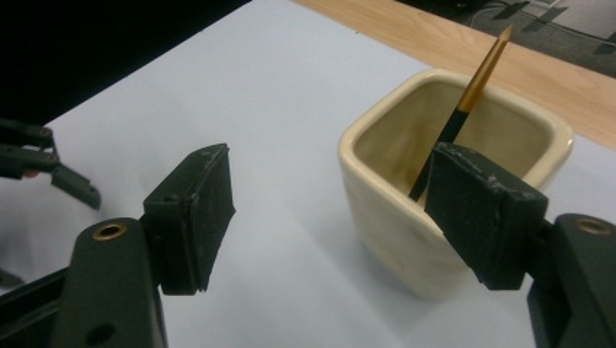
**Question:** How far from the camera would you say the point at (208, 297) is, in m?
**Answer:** 0.239 m

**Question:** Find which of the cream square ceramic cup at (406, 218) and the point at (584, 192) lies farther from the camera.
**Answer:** The point at (584, 192)

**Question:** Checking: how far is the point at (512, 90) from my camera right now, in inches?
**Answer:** 12.4 in

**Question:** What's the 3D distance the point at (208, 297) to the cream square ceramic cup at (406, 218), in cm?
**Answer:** 17.6 cm

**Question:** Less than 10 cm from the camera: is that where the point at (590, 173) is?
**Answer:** No

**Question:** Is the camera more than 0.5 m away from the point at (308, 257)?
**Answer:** No

